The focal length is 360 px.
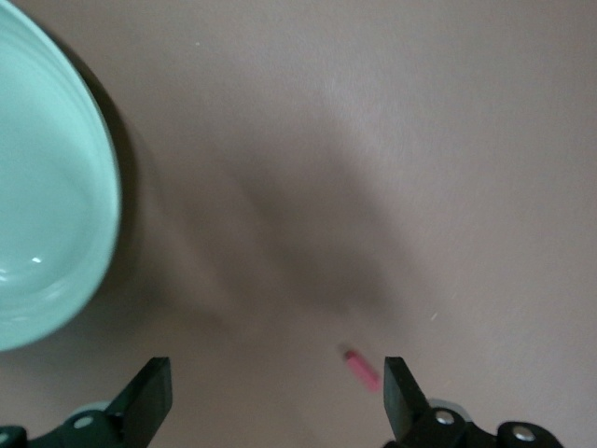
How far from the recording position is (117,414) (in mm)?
112

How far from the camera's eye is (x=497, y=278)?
0.673ft

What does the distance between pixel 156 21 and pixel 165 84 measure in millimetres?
30

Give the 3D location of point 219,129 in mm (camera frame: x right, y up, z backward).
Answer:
(-44, 53, -193)

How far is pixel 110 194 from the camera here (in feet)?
0.623

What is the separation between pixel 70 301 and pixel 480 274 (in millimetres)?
232

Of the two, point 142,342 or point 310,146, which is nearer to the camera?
point 310,146

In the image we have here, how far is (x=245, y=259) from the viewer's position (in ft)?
0.692

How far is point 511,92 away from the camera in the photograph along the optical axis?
181 millimetres

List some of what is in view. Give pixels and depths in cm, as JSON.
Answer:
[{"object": "bar", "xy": [361, 365], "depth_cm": 22.3}, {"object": "pale mint-green plate", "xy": [47, 187], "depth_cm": 20.1}]

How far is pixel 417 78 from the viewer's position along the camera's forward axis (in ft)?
0.597

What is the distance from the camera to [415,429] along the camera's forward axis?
100 millimetres

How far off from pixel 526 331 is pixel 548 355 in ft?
0.071

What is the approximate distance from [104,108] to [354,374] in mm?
212

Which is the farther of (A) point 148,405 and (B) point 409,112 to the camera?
(B) point 409,112

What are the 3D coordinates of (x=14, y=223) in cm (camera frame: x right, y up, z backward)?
(-16.7, 0.3, -20.8)

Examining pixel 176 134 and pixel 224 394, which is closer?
pixel 176 134

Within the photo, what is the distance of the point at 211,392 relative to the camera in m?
0.235
